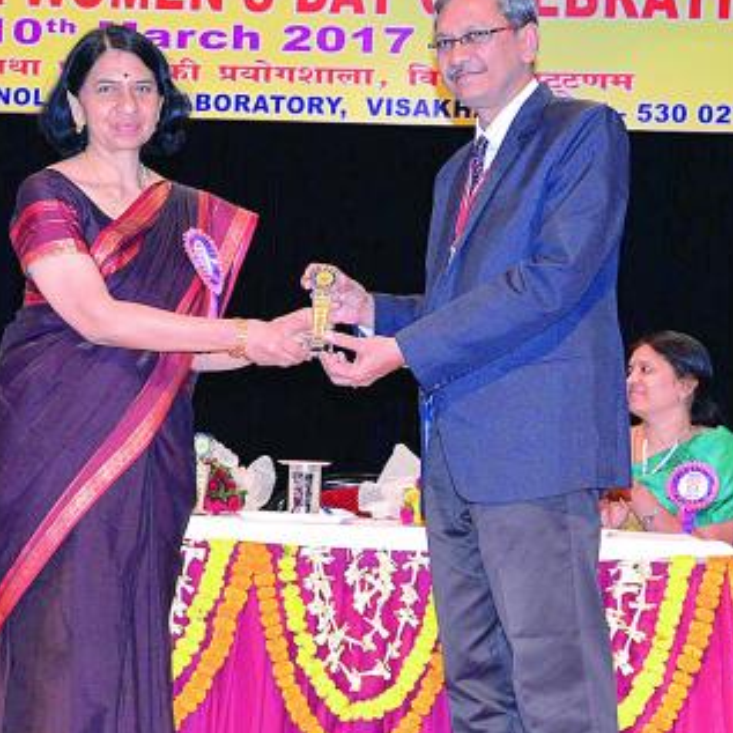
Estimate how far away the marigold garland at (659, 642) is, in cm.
309.8
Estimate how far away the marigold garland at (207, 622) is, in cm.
321.7
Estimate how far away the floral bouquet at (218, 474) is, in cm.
343.0
